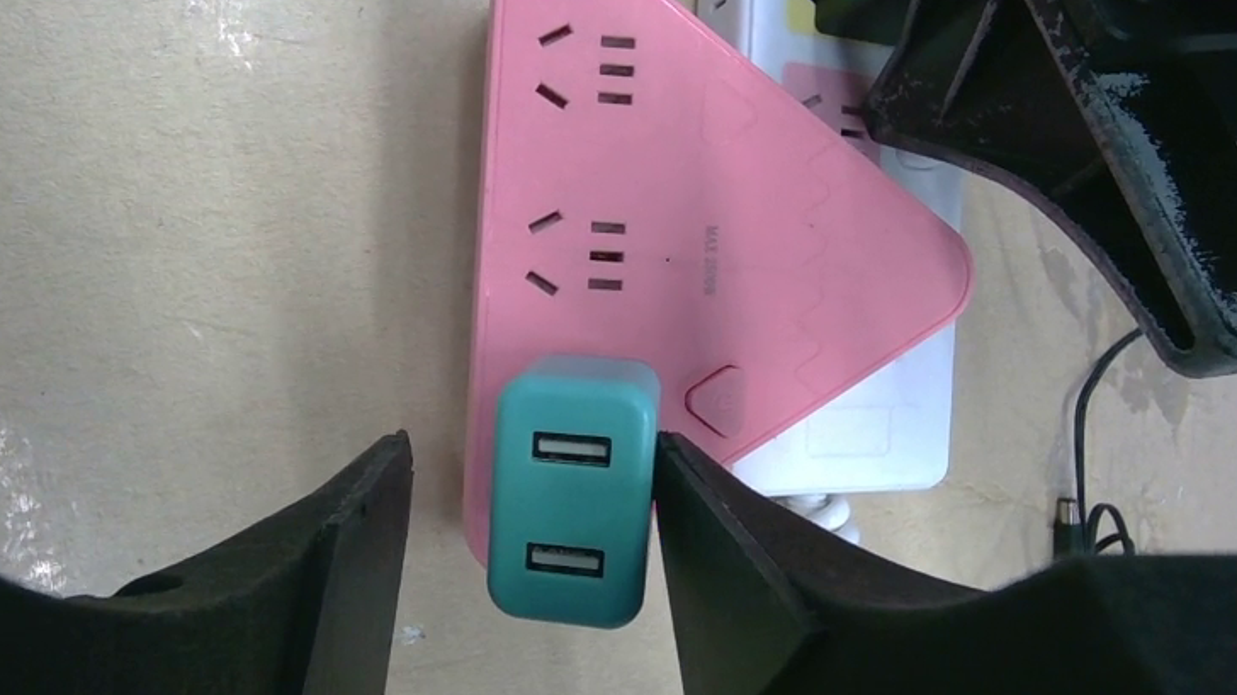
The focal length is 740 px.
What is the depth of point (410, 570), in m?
0.196
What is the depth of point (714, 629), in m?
0.096
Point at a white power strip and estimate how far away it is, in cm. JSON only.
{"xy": [865, 446], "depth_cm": 21.1}
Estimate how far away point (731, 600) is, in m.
0.089
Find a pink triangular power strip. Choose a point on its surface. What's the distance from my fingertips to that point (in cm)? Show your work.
Where the fingertips would meet: pixel (532, 455), depth ≈ 14.8 cm
Pink triangular power strip: pixel (706, 247), depth ≈ 16.1 cm
Forward = object depth - fingertip depth = 16.1 - 14.8 = 1.3 cm
Right of the fingertips ≈ 3.8 cm
Down from the fingertips ≈ -4.3 cm
Straight-line distance = √(forward² + right² + down²) = √(1.3² + 3.8² + (-4.3)²) = 5.9 cm
